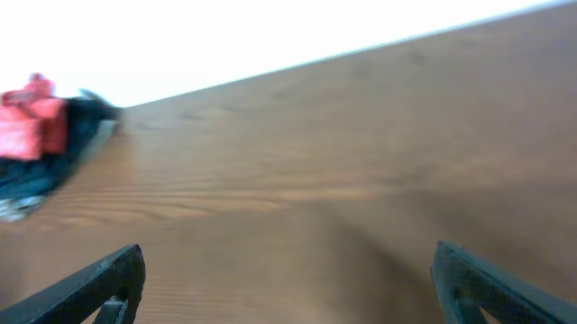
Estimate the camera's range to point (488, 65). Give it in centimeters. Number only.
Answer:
38.4
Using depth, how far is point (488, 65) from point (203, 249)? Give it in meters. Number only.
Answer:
0.429
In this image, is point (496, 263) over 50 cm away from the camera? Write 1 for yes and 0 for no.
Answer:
0
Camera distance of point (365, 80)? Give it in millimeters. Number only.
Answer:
449
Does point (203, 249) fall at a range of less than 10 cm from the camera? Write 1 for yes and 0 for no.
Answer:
0
